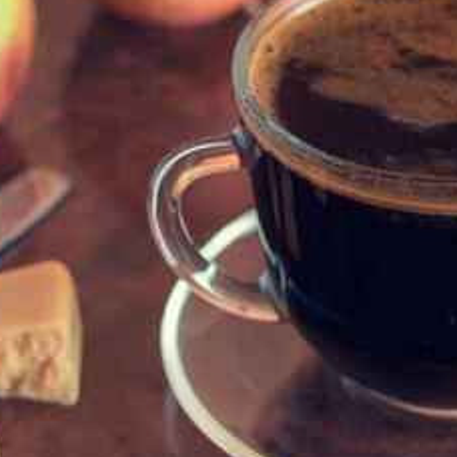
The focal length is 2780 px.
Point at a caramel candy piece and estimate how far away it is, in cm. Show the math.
Pixel: (33, 333)
Edge pixels: (27, 267), (43, 401)
Span in the image = √((43 − 27)² + (401 − 267)²) = 135 px
True span ≈ 3.0 cm
Depth = focal length × true span ÷ span in the image = 2780 × 3.0 ÷ 135 = 61.8 cm
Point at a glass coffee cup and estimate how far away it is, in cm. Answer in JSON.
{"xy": [437, 173], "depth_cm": 57.1}
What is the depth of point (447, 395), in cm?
59.5
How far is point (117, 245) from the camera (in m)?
0.672
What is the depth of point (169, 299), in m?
0.649
